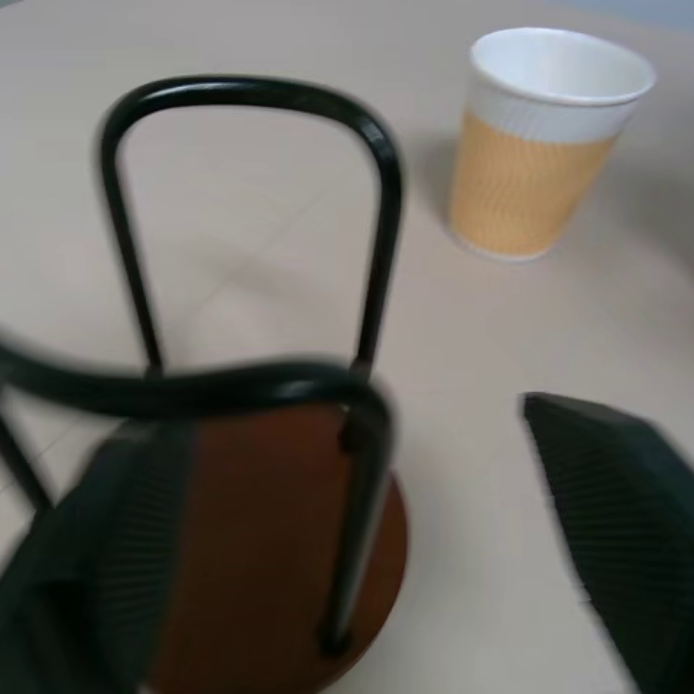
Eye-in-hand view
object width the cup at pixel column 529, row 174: 6.6 cm.
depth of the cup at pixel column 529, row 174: 24.4 cm.
